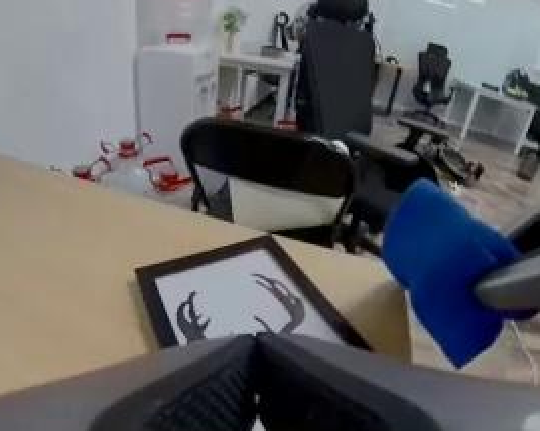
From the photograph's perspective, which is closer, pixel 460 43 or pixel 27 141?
pixel 27 141

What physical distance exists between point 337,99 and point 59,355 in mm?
1163

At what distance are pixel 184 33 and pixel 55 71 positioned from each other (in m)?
0.590

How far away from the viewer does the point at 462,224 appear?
18.8 cm

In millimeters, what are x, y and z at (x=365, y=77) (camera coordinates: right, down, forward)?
(437, -612, 1255)

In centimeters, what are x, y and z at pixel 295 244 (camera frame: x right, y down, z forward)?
(2.9, 3.4, 35.0)

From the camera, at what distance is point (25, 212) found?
31.7 centimetres

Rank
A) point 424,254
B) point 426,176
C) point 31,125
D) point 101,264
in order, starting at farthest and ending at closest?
point 426,176 > point 31,125 > point 101,264 > point 424,254

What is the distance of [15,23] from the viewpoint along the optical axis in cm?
58.3

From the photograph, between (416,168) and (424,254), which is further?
(416,168)

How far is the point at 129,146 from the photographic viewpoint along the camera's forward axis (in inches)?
44.22

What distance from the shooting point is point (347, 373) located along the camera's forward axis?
76mm

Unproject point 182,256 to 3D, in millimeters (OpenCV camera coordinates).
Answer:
(-87, 42, 295)

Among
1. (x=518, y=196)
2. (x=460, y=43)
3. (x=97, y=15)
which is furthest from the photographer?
(x=460, y=43)

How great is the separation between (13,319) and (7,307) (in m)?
0.018

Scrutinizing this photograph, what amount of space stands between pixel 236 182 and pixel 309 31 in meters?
0.636

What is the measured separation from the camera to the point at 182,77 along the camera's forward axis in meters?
1.175

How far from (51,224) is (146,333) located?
199mm

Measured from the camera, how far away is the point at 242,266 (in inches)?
11.69

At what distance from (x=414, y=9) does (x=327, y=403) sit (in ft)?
17.033

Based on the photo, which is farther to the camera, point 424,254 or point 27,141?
point 27,141

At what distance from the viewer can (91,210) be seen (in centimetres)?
34.4

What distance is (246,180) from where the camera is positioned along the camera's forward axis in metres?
0.750
